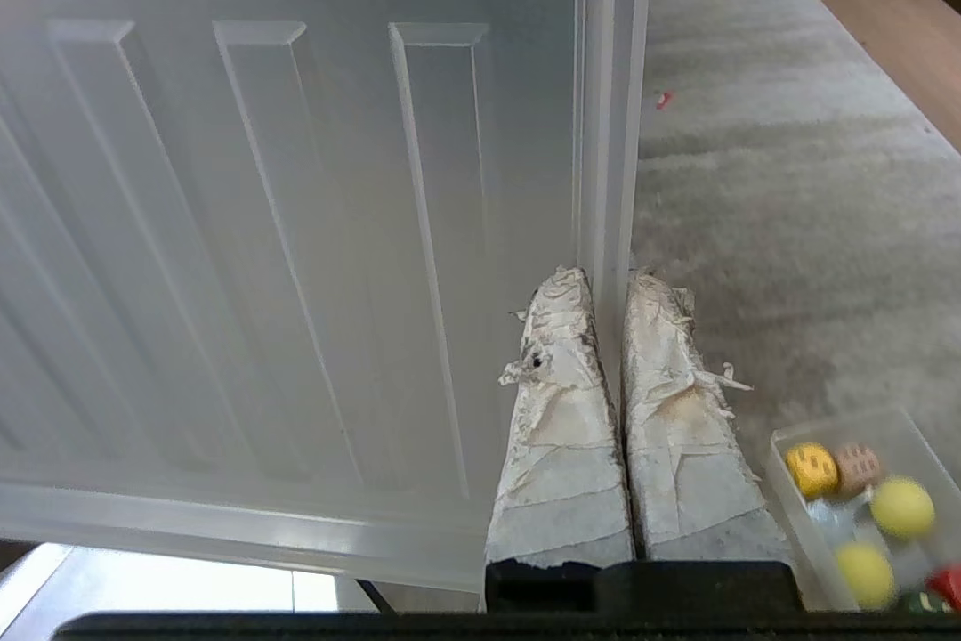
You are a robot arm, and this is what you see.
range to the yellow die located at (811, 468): 0.667 metres.
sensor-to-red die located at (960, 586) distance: 0.589 metres.
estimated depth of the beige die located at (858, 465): 0.669 metres.
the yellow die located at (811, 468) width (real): 0.053 metres.
